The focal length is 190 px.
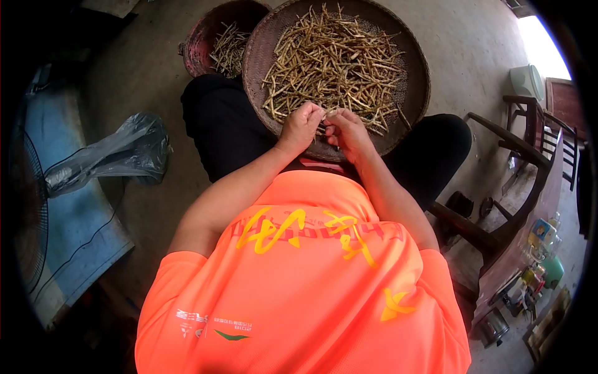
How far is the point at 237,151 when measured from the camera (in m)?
0.376

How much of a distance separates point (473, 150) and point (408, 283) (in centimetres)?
101.7

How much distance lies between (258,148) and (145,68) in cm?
97.4

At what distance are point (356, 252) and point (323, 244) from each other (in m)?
0.039

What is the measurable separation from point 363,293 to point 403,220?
0.203 metres

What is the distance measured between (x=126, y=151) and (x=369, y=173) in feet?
3.382

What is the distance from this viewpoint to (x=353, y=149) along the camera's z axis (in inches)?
14.26

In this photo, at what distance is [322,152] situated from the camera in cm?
46.1

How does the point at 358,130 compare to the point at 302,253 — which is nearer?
the point at 302,253

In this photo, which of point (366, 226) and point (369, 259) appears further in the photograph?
point (366, 226)

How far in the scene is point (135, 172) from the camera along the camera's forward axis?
665 millimetres

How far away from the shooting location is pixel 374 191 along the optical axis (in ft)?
1.137

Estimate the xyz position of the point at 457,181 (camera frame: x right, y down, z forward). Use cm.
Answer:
(84.6, -4.8, 77.3)

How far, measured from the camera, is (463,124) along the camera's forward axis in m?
0.287

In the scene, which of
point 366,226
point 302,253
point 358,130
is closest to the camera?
point 302,253

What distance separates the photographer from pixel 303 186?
34.0cm

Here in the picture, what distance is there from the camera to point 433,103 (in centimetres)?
66.4

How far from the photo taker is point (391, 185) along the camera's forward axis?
0.329 m

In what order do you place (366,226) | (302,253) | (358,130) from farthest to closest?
1. (358,130)
2. (366,226)
3. (302,253)

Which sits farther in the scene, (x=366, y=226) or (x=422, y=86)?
(x=422, y=86)

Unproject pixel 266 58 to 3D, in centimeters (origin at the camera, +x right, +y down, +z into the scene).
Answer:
(-8.9, -34.7, 40.9)

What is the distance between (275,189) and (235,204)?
7.8 cm

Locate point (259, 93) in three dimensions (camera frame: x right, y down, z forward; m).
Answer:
(-0.103, -0.242, 0.428)
